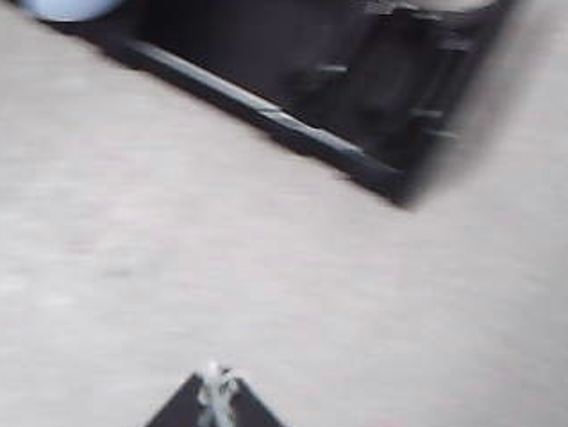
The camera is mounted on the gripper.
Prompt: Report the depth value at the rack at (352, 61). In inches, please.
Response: 18.7 inches

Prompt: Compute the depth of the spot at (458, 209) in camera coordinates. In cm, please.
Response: 45.1 centimetres

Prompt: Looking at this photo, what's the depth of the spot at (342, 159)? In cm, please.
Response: 44.4 centimetres

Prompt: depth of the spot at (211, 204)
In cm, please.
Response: 43.7 centimetres

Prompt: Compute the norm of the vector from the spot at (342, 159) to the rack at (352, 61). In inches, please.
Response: 2.6 inches

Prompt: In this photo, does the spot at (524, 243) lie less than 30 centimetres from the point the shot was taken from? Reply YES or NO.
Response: NO

